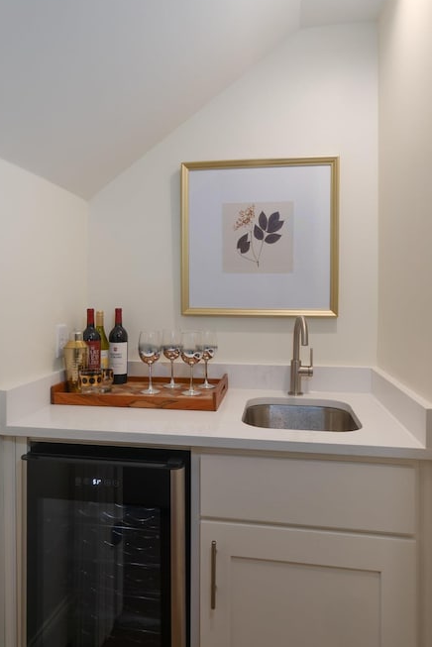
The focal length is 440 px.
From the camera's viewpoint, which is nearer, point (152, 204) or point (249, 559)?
point (249, 559)

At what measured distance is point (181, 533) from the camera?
4.08 ft

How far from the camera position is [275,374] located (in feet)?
6.08

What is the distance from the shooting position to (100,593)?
1.32 metres

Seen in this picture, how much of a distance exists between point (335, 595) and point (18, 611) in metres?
0.92

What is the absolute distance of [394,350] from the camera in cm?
157

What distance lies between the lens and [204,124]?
188 centimetres

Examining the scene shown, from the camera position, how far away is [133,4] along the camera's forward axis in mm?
1171

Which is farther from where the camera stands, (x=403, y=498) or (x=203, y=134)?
(x=203, y=134)

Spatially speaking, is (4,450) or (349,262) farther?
(349,262)

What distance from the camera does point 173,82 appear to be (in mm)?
1594

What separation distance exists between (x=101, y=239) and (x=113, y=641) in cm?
148

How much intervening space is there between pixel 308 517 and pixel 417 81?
4.27 ft

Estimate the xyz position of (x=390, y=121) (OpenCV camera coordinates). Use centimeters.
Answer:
(64, -75, 158)

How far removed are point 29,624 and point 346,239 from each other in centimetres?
172

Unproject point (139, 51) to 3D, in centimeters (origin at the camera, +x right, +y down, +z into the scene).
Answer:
(-24, -87, 134)

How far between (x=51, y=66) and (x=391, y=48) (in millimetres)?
1199

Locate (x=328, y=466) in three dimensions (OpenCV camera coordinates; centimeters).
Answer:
(31, 38, 121)

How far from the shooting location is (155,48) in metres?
1.37

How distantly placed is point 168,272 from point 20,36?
106cm

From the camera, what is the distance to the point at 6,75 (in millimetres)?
1098
